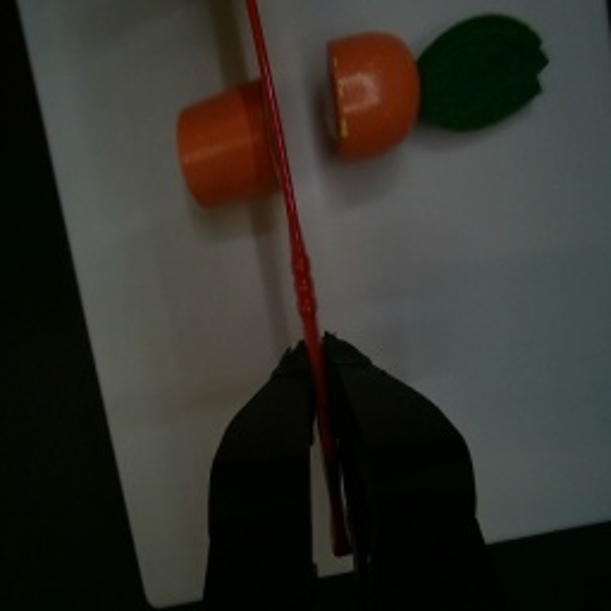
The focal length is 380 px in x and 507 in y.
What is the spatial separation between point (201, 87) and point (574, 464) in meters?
0.234

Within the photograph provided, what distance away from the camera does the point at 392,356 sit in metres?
0.188

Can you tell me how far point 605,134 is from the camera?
0.173 metres

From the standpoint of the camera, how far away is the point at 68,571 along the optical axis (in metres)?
0.223

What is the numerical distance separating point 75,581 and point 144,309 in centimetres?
13.4

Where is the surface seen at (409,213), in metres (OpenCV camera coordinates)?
(0.051, -0.034, 0.185)

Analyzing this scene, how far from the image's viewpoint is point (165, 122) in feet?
0.642

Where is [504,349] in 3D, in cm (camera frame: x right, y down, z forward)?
(9.8, 1.6, 18.3)

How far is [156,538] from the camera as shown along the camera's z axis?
0.694 feet

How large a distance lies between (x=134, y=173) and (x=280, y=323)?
99mm

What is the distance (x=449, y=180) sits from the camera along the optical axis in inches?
7.11

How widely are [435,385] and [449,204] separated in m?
0.067

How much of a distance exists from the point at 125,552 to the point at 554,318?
0.826ft

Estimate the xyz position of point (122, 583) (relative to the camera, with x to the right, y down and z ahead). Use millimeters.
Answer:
(-107, 122, 218)

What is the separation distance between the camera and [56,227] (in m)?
0.211

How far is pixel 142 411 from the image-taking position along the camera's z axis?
0.208m

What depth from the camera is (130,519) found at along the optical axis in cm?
21.2

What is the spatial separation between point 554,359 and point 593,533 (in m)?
0.071
